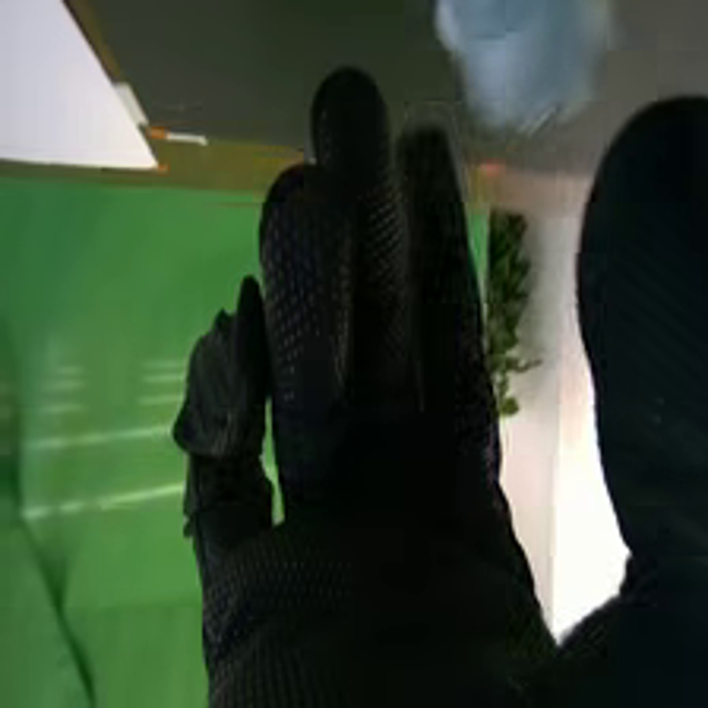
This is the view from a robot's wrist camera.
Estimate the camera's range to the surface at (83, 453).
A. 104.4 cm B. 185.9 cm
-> A
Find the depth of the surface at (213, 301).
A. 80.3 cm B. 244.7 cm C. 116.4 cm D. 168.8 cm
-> C
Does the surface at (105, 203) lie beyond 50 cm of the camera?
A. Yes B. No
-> A
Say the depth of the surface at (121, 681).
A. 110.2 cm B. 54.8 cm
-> A
